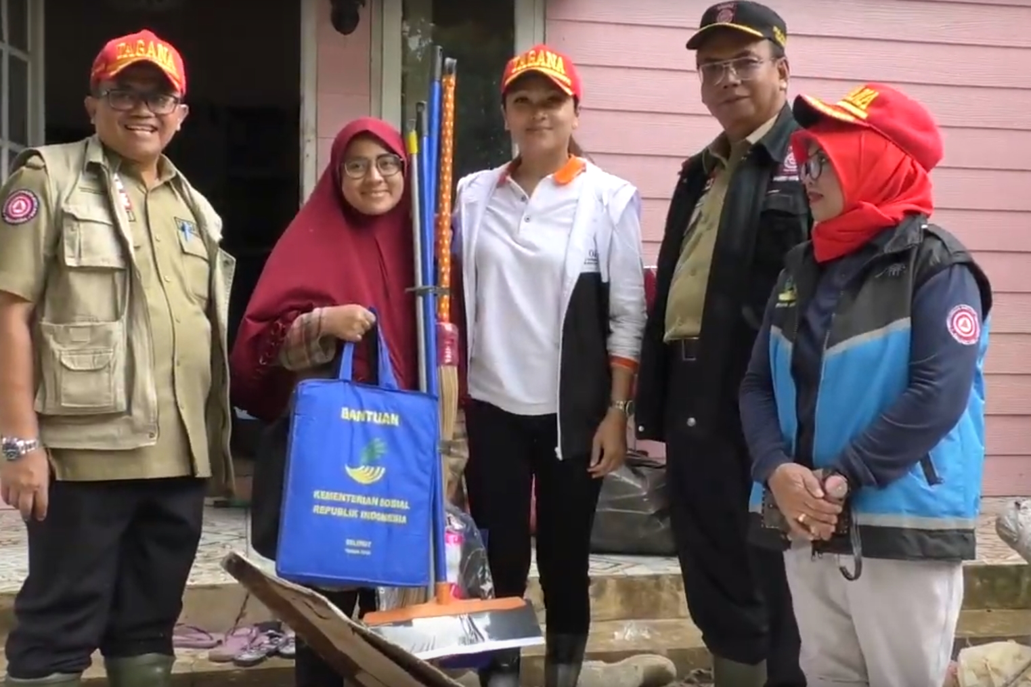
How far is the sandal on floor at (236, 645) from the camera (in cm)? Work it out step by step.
Endpoints: (214, 661), (253, 624)
Real size ≈ 16.3 cm
Size in pixels = √((253 − 214)² + (661 − 624)²) = 54 px
Focal length ≈ 1110 px
Depth = focal length × real size ÷ size in pixels = 1110 × 16.3 ÷ 54 = 335.1 cm
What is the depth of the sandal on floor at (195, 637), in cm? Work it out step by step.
Endpoints: (172, 635), (223, 637)
Real size ≈ 15.5 cm
Size in pixels = √((223 − 172)² + (637 − 635)²) = 51 px
Depth = focal length × real size ÷ size in pixels = 1110 × 15.5 ÷ 51 = 337.4 cm
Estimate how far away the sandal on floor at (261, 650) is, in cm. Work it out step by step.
Endpoints: (239, 666), (280, 631)
Real size ≈ 16.2 cm
Size in pixels = √((280 − 239)² + (666 − 631)²) = 54 px
Depth = focal length × real size ÷ size in pixels = 1110 × 16.2 ÷ 54 = 333.0 cm
